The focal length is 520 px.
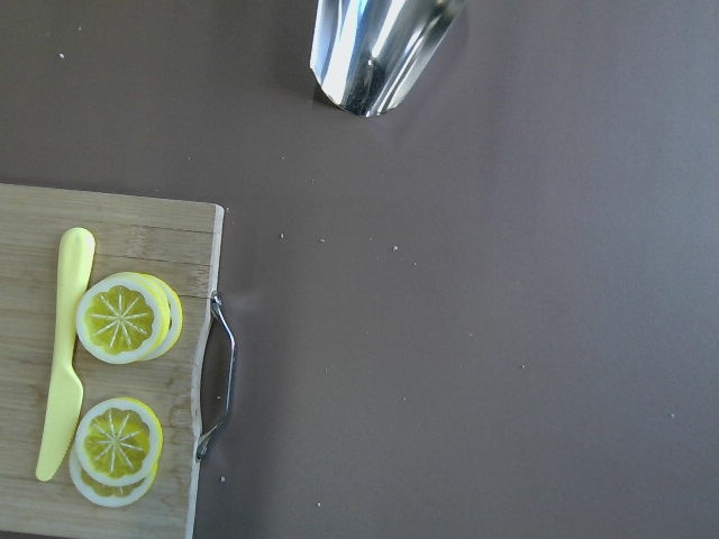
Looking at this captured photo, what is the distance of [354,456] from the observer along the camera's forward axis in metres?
0.366

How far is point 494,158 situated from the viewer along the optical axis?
367 mm

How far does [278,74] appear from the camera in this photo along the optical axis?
371 millimetres

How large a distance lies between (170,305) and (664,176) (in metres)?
0.353

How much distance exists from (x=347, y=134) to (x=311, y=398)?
18.9 centimetres

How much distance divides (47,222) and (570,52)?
383 mm

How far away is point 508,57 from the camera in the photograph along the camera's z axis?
36.7 centimetres

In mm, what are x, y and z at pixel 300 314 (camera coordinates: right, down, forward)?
(-43, 33, 368)

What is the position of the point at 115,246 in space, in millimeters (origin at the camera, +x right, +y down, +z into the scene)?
(-168, -15, 354)

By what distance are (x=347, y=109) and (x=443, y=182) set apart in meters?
0.085

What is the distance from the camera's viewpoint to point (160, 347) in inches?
13.59

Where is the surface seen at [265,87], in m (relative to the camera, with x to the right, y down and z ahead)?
(-0.068, -0.129, 0.371)

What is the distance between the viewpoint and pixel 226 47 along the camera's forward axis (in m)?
0.372

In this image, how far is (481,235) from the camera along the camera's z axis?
0.366m

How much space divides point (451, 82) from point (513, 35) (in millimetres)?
56

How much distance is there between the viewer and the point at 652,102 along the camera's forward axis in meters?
0.365

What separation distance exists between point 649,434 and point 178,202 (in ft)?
1.195

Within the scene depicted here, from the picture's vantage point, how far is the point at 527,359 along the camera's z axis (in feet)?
1.196
